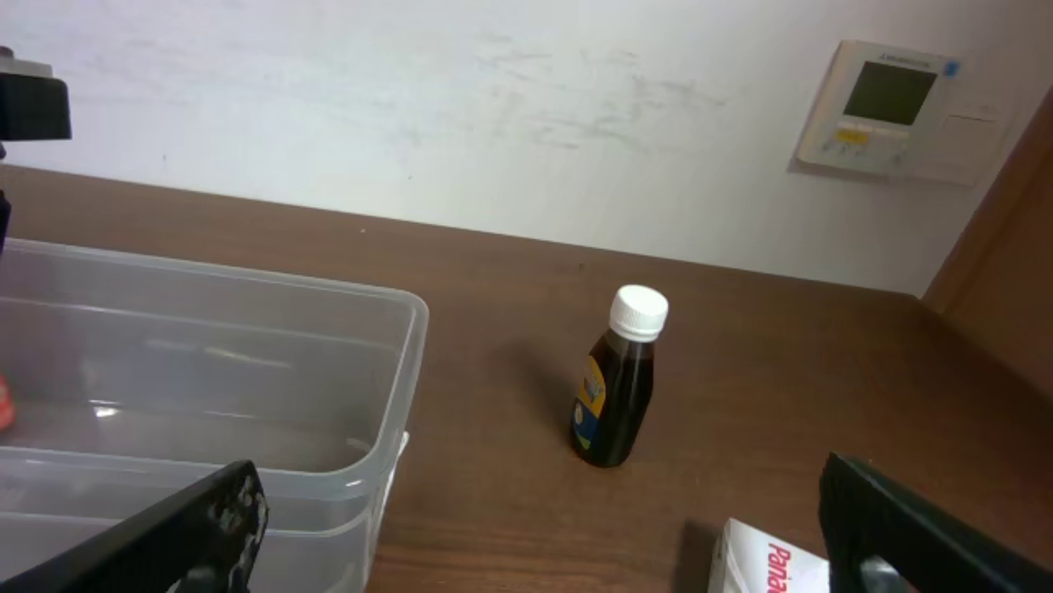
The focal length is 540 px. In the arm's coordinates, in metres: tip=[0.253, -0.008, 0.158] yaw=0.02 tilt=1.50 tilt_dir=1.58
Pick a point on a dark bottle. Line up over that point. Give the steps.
Dark bottle: at (612, 402)
Going straight down, the gripper lands: below the image
Offset right in the image ~ 0.072 m
Offset up in the image ~ 0.178 m
Image right, in the arm's axes = (cos(yaw), sin(yaw)) = (cos(0.02), sin(0.02)) = (1.000, 0.020)
Image up, in the arm's axes = (-sin(yaw), cos(yaw)) = (-0.020, 1.000)
Move = offset right * image right + offset up * image up = 0.072 * (1.000, 0.020) + 0.178 * (-0.020, 1.000) = (0.068, 0.179) m
Goal = tip + move = (0.253, -0.008) + (0.068, 0.179) = (0.321, 0.171) m
Length of the move = sqrt(0.068**2 + 0.179**2) = 0.191 m
Lined up already (within 0.02 m)? 0.191 >= 0.02, so no
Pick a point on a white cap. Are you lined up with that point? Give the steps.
White cap: at (642, 305)
Going straight down, the gripper lands: below the image
Offset right in the image ~ 0.076 m
Offset up in the image ~ 0.189 m
Image right, in the arm's axes = (cos(yaw), sin(yaw)) = (cos(0.02), sin(0.02)) = (1.000, 0.020)
Image up, in the arm's axes = (-sin(yaw), cos(yaw)) = (-0.020, 1.000)
Move = offset right * image right + offset up * image up = 0.076 * (1.000, 0.020) + 0.189 * (-0.020, 1.000) = (0.072, 0.191) m
Goal = tip + move = (0.253, -0.008) + (0.072, 0.191) = (0.325, 0.183) m
Length of the move = sqrt(0.072**2 + 0.191**2) = 0.204 m
Lined up (within 0.02 m)? 0.204 >= 0.02, so no
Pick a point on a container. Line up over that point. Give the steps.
Container: at (185, 368)
Going straight down, the gripper lands: below the image
Offset right in the image ~ -0.172 m
Offset up in the image ~ 0.171 m
Image right, in the arm's axes = (cos(yaw), sin(yaw)) = (cos(0.02), sin(0.02)) = (1.000, 0.020)
Image up, in the arm's axes = (-sin(yaw), cos(yaw)) = (-0.020, 1.000)
Move = offset right * image right + offset up * image up = -0.172 * (1.000, 0.020) + 0.171 * (-0.020, 1.000) = (-0.175, 0.168) m
Goal = tip + move = (0.253, -0.008) + (-0.175, 0.168) = (0.078, 0.160) m
Length of the move = sqrt((-0.175)**2 + 0.168**2) = 0.243 m
Lined up already (within 0.02 m)? 0.243 >= 0.02, so no
